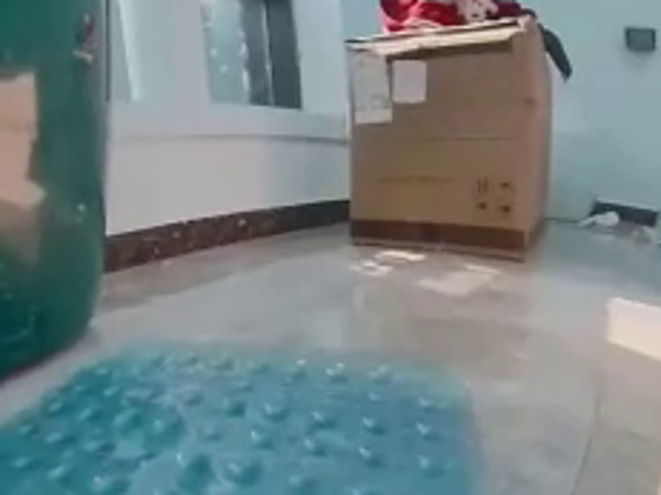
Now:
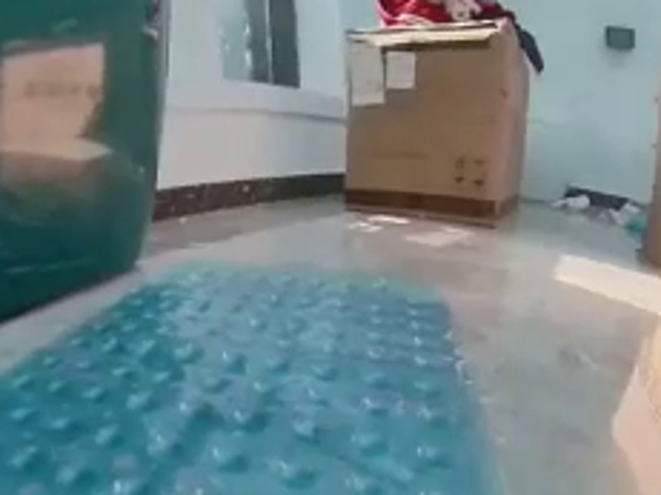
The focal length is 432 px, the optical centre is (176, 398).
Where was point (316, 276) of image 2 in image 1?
[297, 356]
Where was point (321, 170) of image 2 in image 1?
[325, 197]
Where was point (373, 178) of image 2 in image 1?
[381, 207]
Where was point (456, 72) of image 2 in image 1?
[473, 81]
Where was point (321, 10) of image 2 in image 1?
[322, 23]
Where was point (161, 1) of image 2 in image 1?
[96, 21]
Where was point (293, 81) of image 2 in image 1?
[295, 103]
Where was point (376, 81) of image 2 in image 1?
[381, 95]
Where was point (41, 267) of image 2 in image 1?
out of view
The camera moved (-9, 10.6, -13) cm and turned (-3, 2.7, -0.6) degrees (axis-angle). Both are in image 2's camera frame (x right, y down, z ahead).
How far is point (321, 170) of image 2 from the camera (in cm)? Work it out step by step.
Same point in image 1: (325, 197)
Lens distortion: too large to triangulate
Depth by eye ≈ 160.1 cm
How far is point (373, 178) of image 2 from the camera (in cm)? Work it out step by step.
Same point in image 1: (381, 207)
Lens distortion: too large to triangulate
Depth by eye ≈ 112.8 cm
